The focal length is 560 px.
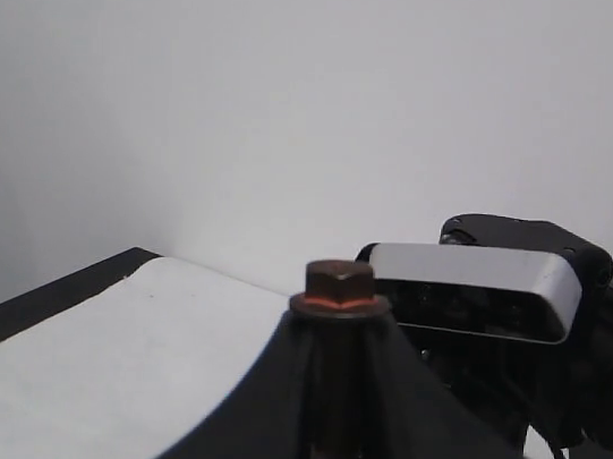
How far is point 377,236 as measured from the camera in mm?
741

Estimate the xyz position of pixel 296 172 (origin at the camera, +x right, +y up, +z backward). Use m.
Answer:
(-0.014, 0.078, -0.762)

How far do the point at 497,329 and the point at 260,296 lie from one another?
648 mm

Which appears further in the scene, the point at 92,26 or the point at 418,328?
the point at 92,26

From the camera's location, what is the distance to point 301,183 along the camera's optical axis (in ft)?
2.506

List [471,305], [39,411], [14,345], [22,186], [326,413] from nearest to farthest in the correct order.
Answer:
[326,413], [471,305], [39,411], [14,345], [22,186]

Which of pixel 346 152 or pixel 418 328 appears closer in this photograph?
pixel 418 328

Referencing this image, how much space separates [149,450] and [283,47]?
47.8 cm

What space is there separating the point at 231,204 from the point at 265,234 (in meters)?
0.066

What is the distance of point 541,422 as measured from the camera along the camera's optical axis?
0.917 ft

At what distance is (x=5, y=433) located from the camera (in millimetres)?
491

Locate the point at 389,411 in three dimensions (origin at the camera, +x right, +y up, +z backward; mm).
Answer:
(12, -26, -81)

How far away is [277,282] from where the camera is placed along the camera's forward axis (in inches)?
32.95

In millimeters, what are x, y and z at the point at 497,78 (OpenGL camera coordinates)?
(214, 168, -611)

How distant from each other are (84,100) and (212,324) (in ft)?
1.321

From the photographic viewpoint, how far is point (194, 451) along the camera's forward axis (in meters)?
0.070

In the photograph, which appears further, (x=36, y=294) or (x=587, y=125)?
(x=36, y=294)

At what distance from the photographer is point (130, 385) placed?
58.1 cm

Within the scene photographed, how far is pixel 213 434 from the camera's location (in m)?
0.074

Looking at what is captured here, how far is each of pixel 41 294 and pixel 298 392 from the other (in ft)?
2.358

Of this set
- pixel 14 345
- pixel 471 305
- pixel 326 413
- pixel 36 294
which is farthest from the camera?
pixel 36 294

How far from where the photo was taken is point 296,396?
3.35 inches

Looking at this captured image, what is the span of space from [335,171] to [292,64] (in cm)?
15.0
